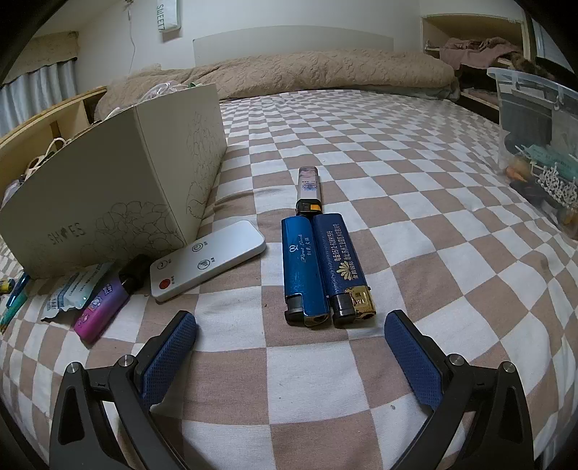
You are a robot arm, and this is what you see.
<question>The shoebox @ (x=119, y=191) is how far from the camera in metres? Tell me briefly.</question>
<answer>Close to 0.109 m.</answer>
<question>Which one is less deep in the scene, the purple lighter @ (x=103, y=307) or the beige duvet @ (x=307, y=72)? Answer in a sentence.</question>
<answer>The nearer one is the purple lighter.</answer>
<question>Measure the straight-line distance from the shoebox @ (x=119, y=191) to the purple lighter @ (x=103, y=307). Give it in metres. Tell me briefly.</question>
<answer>About 0.077 m, straight-line.</answer>
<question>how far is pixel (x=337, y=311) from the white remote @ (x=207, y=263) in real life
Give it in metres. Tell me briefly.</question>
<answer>About 0.085 m apart.</answer>
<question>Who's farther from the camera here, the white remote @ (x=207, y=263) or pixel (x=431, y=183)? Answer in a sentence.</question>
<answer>Pixel (x=431, y=183) is the more distant one.</answer>
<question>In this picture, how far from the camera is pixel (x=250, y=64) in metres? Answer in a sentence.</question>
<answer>The depth is 0.750 m.</answer>
